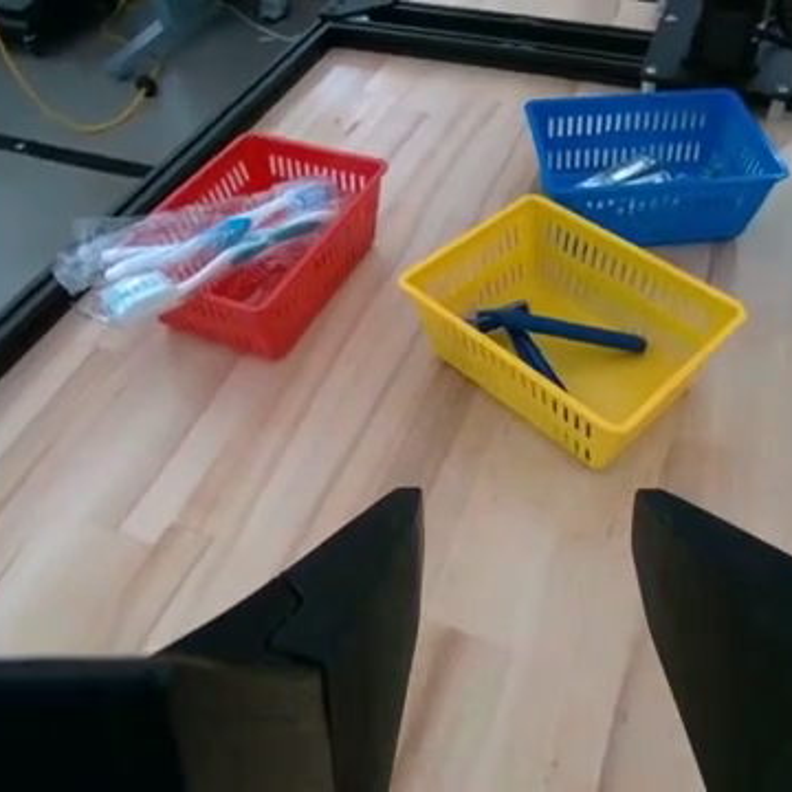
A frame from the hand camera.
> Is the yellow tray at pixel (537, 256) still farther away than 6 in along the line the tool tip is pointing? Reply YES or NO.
YES
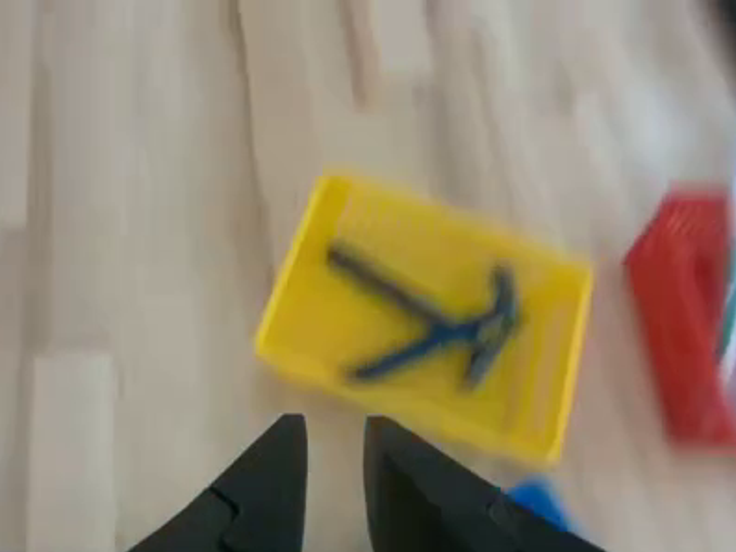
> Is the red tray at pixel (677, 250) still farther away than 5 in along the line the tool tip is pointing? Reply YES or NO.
YES
